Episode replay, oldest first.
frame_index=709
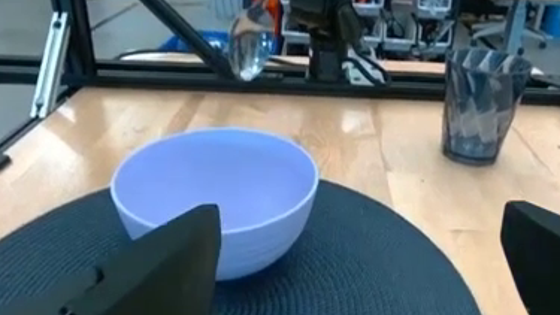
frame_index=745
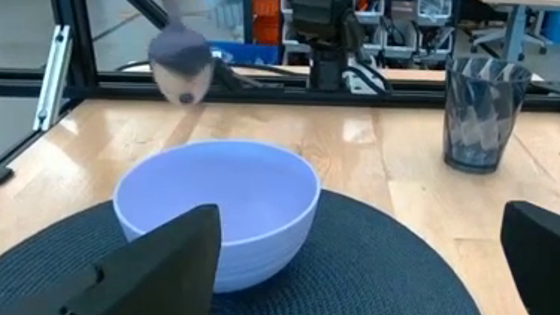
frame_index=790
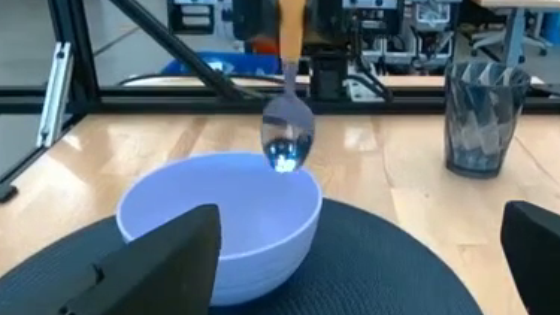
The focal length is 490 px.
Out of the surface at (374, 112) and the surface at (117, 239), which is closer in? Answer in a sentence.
It looks like the surface at (117, 239) is nearer.

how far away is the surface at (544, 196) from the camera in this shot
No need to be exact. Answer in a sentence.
That's 49 cm.

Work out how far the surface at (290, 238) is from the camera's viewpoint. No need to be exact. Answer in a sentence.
It's about 32 cm away.

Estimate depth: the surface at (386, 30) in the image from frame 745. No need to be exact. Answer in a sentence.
Its depth is about 224 cm.

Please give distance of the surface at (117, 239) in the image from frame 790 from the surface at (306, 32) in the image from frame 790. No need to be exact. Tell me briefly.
Approximately 26 cm.

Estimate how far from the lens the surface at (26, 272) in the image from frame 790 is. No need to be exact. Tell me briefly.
41 cm or so.

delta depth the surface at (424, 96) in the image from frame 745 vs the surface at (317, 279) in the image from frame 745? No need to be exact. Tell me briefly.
Close to 31 cm.

